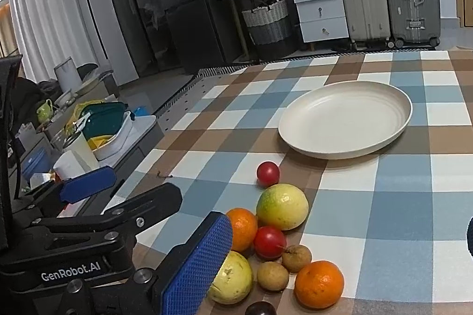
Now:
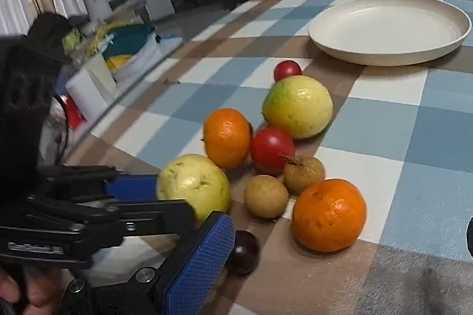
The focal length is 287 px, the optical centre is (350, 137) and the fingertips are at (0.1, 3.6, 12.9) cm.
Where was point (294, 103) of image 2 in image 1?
[281, 209]
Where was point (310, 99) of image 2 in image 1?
[292, 204]
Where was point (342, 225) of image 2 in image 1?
[329, 291]
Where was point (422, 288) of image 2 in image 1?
out of view
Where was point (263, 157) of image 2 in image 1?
[264, 249]
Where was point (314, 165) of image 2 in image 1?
[303, 252]
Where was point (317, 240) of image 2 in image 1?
[314, 301]
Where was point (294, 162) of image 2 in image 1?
[289, 251]
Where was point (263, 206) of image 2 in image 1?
[273, 284]
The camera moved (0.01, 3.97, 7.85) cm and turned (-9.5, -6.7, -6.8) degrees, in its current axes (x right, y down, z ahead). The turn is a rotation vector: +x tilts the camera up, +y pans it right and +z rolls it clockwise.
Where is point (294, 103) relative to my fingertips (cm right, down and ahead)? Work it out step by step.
Match in image 1: (281, 209)
Lens distortion: small
With the camera's turn undone = (281, 209) rotated by (9.5, 6.7, 6.8) degrees = (312, 153)
Shift in y = 153 - 103 = 50 px
Pixels from centre = 153 - 137 = 16 px
Depth = (focal length × move down - pixels from centre × move ahead) / shift = (287 × 3.97 - 16 × 7.85) / 50 = (1139.39 - 125.6) / 50 = 1013.79 / 50 = 20.3 cm
Right of the camera = (x - centre x) × depth / focal length = (294 - 350) × 20.3 / 287 = -4.0 cm
Down from the camera = (y - centre y) × depth / focal length = (103 - 137) × 20.3 / 287 = -2.4 cm
From the fingertips = (right, down, depth) - fingertips = (-4.0, -2.4, 20.3) - (0.1, 3.6, 12.9) = (-4.1, -6.0, 7.4) cm
Between the fingers? no
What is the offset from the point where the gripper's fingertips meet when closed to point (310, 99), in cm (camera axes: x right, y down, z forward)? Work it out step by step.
Match in image 1: (292, 204)
Lens distortion: small
With the camera's turn undone = (292, 204) rotated by (9.5, 6.7, 6.8) degrees = (323, 150)
Shift in y = 150 - 99 = 51 px
Pixels from centre = 150 - 137 = 13 px
Depth = (focal length × move down - pixels from centre × move ahead) / shift = (287 × 3.97 - 13 × 7.85) / 51 = (1139.39 - 102.05) / 51 = 1037.34 / 51 = 20.3 cm
Right of the camera = (x - centre x) × depth / focal length = (310 - 350) × 20.3 / 287 = -2.8 cm
Down from the camera = (y - centre y) × depth / focal length = (99 - 137) × 20.3 / 287 = -2.7 cm
From the fingertips = (right, down, depth) - fingertips = (-2.8, -2.7, 20.3) - (0.1, 3.6, 12.9) = (-2.9, -6.3, 7.4) cm
Between the fingers? no
